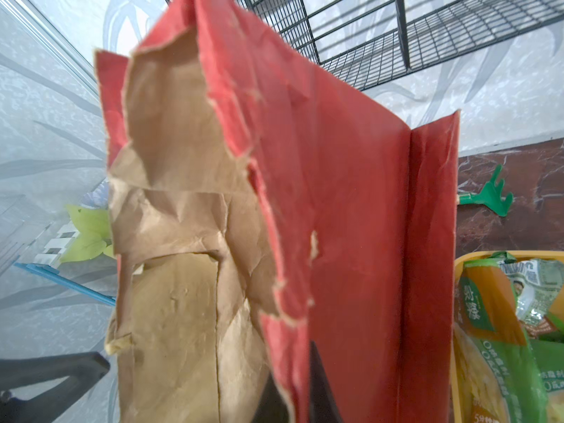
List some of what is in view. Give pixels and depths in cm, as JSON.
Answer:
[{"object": "condiment packets", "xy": [492, 330], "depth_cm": 19.4}, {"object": "green toy rake", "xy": [492, 198], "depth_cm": 38.1}]

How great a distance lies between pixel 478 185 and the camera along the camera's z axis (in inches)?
16.14

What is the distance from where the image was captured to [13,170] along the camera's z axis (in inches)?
18.67

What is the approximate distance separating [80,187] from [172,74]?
0.642 meters

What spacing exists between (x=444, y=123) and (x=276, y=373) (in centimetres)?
19.0

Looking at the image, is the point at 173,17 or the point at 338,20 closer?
the point at 173,17

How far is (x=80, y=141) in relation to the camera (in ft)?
1.846

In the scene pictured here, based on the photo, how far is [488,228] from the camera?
14.27 inches

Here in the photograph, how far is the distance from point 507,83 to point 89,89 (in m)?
0.857

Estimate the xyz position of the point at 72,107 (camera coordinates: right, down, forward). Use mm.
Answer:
(-463, -216, 555)

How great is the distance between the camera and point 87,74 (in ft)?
1.858

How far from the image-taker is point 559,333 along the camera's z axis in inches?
9.17

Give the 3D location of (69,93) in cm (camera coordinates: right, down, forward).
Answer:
(-46.7, -24.3, 55.4)

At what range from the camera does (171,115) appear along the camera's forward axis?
0.244 ft

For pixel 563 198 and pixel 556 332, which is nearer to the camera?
pixel 556 332

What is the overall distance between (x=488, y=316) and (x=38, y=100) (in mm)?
798

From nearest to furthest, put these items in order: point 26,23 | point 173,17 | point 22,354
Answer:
point 173,17, point 22,354, point 26,23

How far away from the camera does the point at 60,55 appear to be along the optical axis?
0.536 meters
